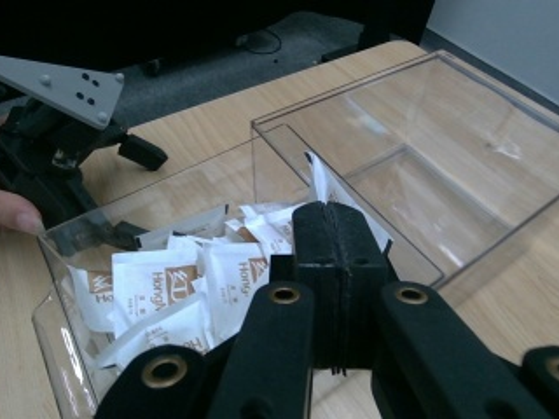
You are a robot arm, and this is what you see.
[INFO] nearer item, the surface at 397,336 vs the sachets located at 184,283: The surface at 397,336
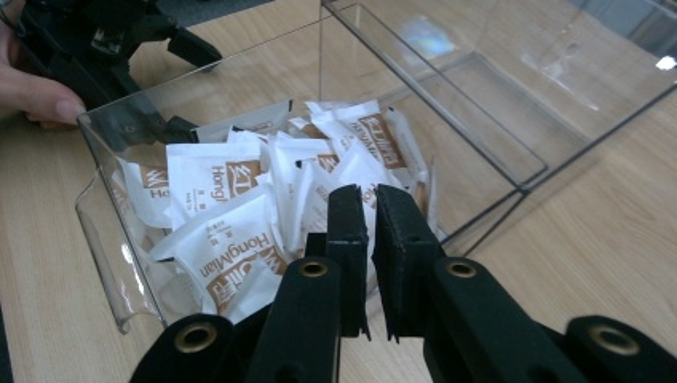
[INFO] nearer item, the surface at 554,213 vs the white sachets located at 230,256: The white sachets located at 230,256
